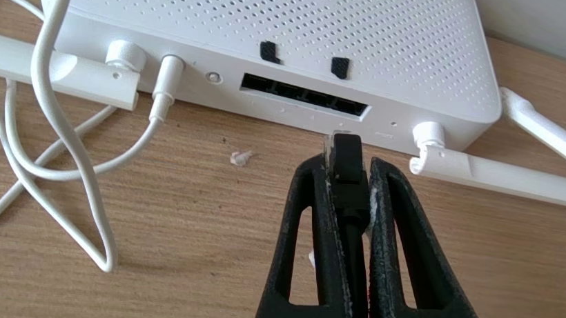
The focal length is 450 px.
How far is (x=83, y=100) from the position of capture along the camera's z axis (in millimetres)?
185

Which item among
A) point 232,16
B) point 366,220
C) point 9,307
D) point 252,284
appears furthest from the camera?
point 232,16

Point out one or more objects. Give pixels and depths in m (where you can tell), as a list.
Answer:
- black ethernet cable [348,161]
- flat white router [281,12]: 0.195 m

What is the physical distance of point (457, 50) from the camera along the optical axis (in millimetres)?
220

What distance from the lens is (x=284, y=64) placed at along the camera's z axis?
0.589ft

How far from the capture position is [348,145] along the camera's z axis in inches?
4.91

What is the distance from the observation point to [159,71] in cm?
17.4

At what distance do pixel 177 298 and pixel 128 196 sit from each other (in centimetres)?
4.2

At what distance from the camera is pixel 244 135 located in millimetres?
197

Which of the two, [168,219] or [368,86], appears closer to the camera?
[168,219]

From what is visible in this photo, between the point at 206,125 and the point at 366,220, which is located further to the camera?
the point at 206,125

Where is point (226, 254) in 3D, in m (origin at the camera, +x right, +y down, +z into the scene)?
(-0.020, 0.035, 0.163)

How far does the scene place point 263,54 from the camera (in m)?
0.178

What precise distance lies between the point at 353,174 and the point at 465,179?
0.096m

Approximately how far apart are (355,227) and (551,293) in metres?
0.143

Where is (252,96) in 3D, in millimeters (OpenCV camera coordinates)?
(-12, -26, 191)

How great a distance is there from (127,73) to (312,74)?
2.72 inches

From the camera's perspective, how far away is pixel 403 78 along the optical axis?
7.75 inches
